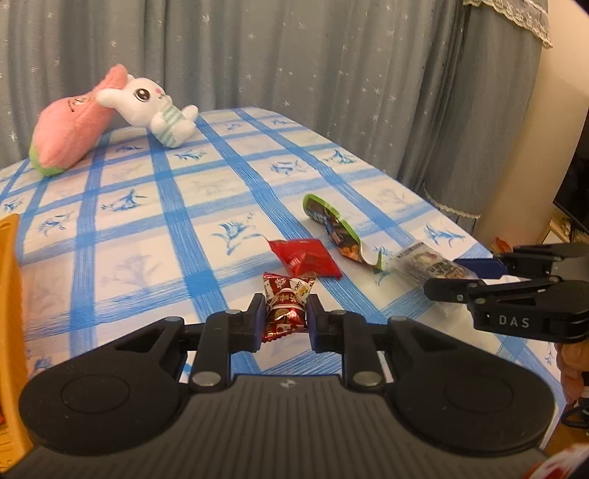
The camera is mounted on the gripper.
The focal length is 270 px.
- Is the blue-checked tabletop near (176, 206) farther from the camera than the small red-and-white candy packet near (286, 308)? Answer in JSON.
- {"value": true}
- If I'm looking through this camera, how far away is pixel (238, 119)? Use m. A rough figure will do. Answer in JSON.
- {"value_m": 0.61}
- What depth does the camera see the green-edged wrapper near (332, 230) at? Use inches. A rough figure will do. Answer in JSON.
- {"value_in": 11}
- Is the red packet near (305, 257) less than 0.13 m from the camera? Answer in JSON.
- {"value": false}
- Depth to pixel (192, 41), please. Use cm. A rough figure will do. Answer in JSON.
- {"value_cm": 53}
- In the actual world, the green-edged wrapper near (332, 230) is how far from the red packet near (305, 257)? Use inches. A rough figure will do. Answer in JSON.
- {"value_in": 3}
